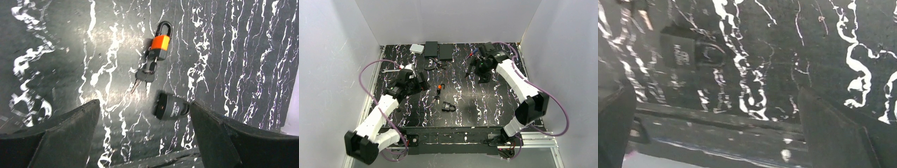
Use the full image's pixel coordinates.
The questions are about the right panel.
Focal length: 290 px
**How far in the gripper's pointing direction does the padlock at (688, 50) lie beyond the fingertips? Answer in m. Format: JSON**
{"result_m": 0.158}

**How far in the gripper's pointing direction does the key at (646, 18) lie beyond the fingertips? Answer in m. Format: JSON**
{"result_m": 0.212}

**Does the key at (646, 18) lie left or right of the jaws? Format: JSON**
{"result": "left"}

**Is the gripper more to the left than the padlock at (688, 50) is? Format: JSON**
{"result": false}

